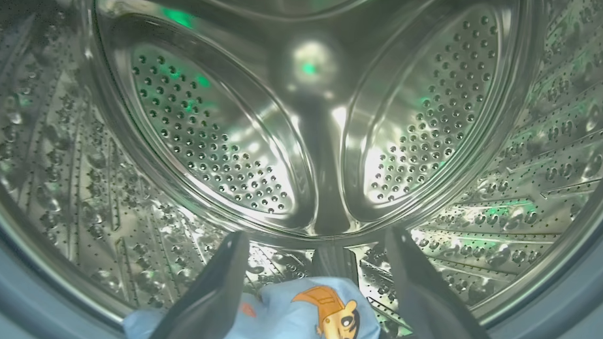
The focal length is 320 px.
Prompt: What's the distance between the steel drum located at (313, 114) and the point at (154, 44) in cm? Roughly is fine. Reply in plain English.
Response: The 3D distance between the steel drum located at (313, 114) and the point at (154, 44) comes to 20 centimetres.

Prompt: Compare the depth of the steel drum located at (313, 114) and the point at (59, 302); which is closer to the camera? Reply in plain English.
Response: Comparing how far the steel drum located at (313, 114) and the point at (59, 302) are from the camera, the nearer is the point at (59, 302).

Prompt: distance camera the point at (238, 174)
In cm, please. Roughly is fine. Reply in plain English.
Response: Along the camera's viewing axis, the point at (238, 174) is 45 centimetres out.

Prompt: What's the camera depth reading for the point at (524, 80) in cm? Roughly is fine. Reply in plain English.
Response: The camera sees the point at (524, 80) at a depth of 36 centimetres.

